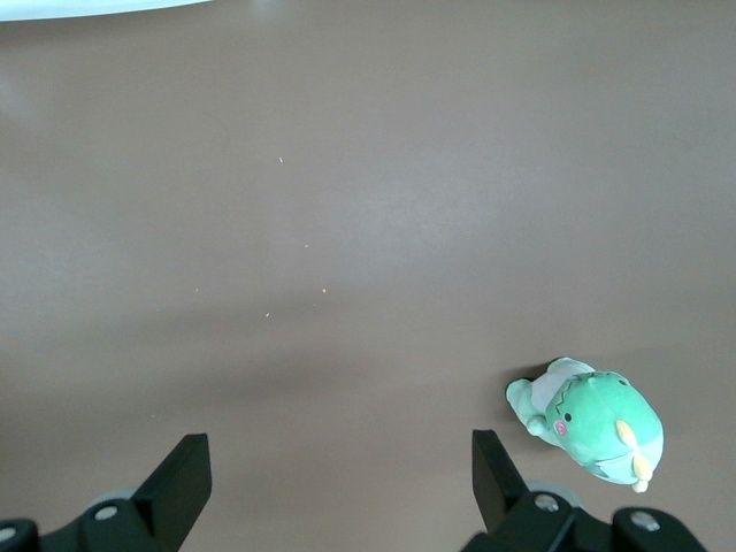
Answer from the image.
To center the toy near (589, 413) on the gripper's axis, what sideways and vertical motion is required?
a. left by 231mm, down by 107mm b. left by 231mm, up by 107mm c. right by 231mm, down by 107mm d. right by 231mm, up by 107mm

c

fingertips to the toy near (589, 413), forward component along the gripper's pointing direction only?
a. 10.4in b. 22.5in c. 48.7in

a

